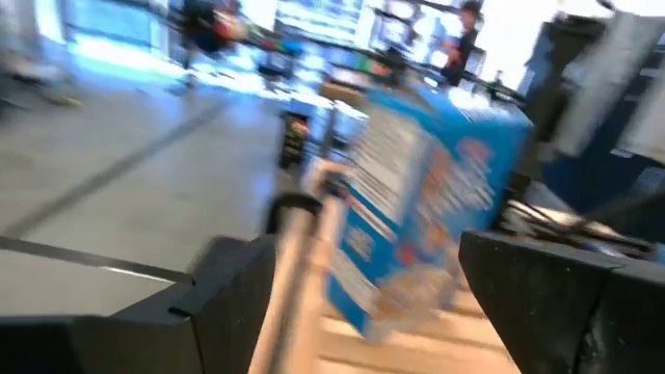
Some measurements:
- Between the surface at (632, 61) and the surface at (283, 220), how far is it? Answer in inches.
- 132.9 inches
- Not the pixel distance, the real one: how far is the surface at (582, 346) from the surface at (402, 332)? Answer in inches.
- 5.9 inches
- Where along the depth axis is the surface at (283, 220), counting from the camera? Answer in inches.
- 22.9 inches
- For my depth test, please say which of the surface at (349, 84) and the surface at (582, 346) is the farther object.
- the surface at (349, 84)
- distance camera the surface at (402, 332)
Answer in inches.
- 7.8 inches
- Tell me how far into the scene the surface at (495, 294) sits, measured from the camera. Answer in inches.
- 3.5 inches
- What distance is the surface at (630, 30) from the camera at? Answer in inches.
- 106.1 inches
